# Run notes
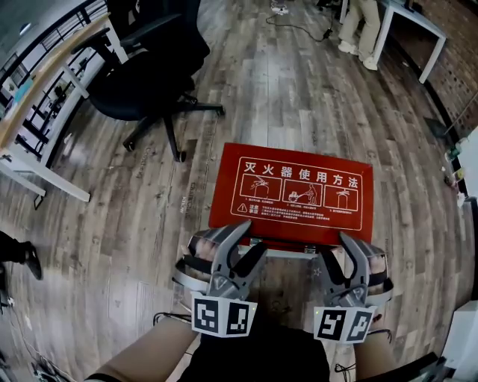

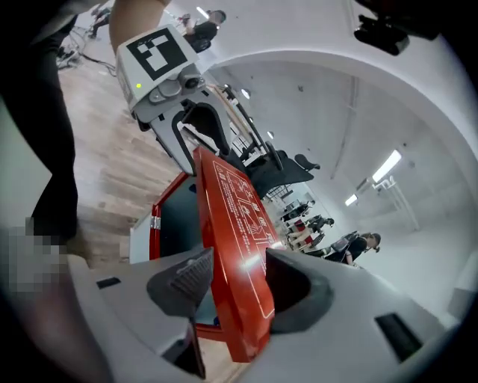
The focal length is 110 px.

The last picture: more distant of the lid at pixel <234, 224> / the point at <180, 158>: The lid at pixel <234, 224>
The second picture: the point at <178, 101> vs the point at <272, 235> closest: The point at <178, 101>
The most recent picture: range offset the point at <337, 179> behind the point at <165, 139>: 166.0 in
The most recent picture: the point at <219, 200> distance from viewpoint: 6.9 in
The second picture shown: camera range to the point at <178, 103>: 4.8 in
